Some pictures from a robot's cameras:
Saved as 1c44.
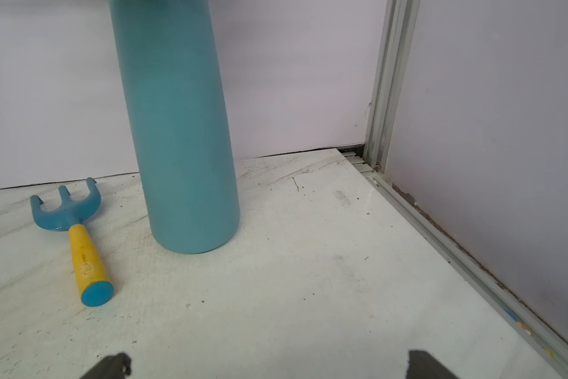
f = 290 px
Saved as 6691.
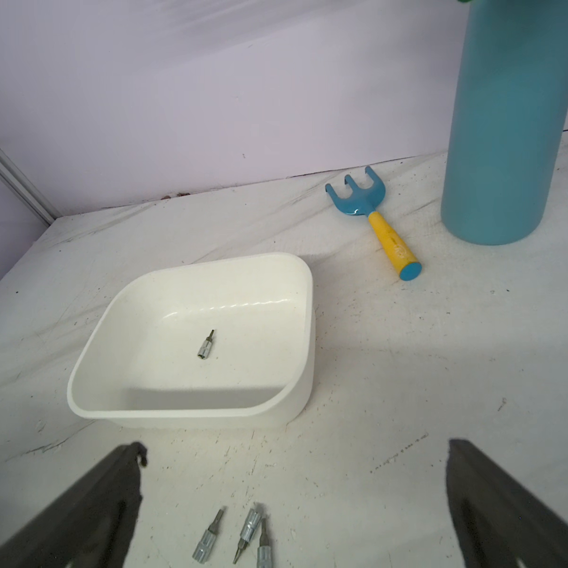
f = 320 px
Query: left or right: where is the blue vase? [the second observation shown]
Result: Right
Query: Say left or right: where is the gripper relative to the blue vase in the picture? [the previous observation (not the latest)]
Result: Right
